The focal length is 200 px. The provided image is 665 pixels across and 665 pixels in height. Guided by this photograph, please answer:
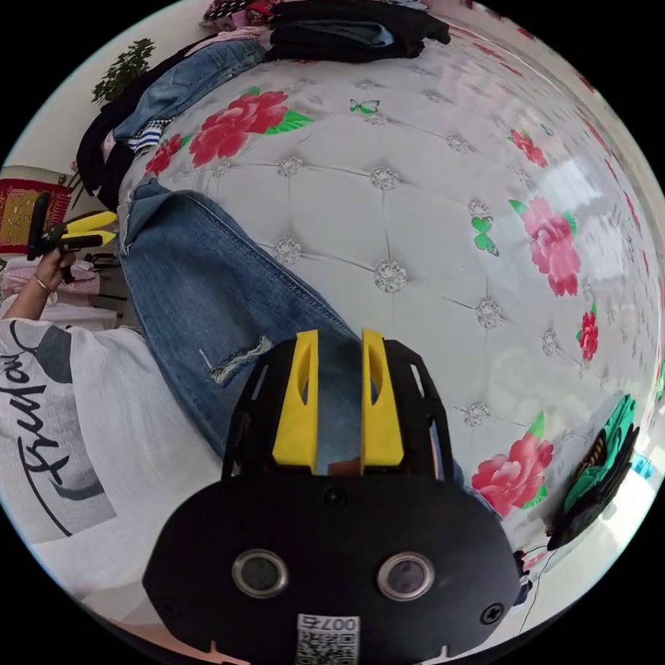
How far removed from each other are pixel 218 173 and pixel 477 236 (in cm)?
36.9

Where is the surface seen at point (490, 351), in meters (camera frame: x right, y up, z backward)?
(0.189, -0.021, -0.201)

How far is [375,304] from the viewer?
0.216 meters

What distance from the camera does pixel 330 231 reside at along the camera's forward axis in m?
0.215

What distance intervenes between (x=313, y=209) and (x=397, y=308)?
0.490 feet

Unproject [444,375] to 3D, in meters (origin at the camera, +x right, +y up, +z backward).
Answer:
(0.128, -0.047, -0.211)

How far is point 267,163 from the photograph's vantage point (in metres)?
0.218

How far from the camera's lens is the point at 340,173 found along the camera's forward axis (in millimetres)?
207

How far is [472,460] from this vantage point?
211 millimetres

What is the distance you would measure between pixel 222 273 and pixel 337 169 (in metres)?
0.192

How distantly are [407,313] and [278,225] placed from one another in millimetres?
180

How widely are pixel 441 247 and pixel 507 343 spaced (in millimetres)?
141

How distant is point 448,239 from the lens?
19.8 centimetres

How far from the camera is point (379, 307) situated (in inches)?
8.47

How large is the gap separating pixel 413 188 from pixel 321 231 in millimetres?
124

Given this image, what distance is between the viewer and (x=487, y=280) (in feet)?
0.642

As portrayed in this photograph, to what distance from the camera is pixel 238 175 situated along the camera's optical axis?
224 millimetres

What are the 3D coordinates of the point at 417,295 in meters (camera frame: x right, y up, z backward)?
(0.092, 0.041, -0.209)
